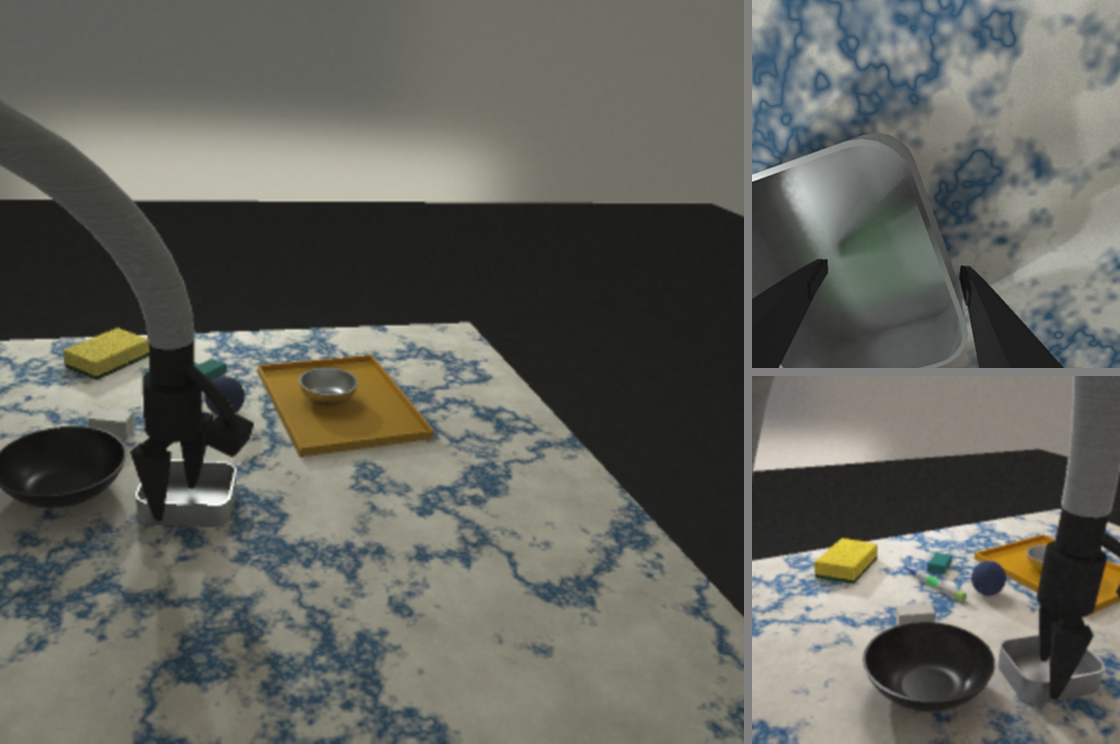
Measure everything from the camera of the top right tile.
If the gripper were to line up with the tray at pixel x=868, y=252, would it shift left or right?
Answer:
left
